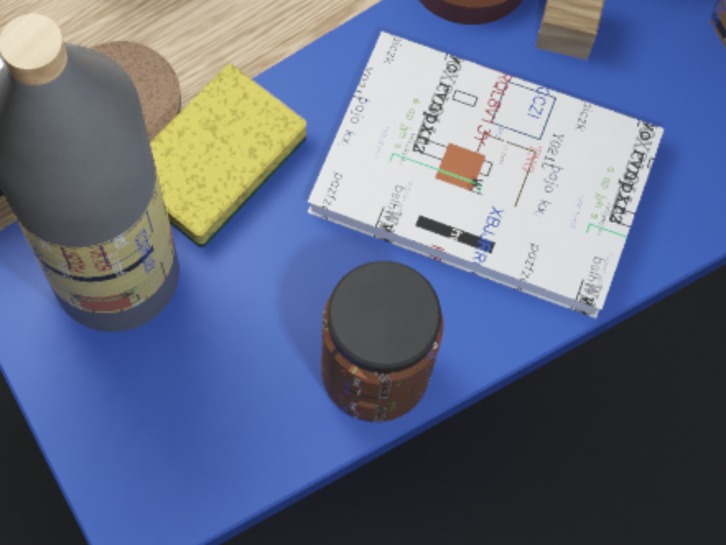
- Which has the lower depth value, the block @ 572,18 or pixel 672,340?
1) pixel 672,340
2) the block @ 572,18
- 2) the block @ 572,18
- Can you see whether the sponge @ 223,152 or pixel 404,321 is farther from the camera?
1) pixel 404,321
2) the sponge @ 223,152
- 2) the sponge @ 223,152
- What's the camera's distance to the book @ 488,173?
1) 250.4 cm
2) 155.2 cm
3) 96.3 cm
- 3) 96.3 cm
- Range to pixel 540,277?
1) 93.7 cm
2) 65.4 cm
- 1) 93.7 cm
